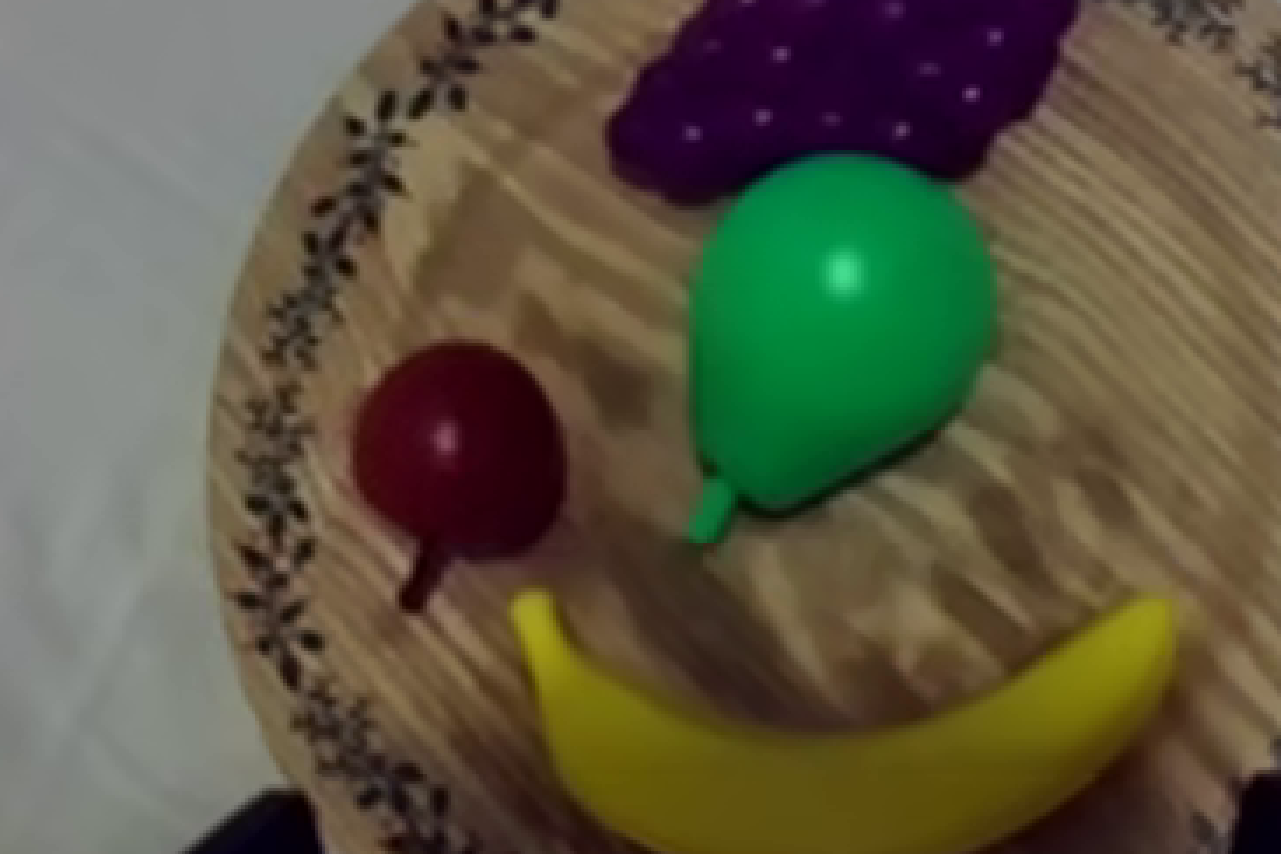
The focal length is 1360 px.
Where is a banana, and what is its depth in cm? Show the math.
Location: (778, 806)
Endpoints: (546, 735), (1127, 742)
Span in the image = sqrt((1127 - 546)^2 + (742 - 735)^2) = 581 px
Physical span: about 13.6 cm
Distance = focal length * physical span / span in the image = 1360 * 13.6 / 581 = 31.8 cm
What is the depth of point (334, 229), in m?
0.354
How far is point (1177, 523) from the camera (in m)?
0.318
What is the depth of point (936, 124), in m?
0.300
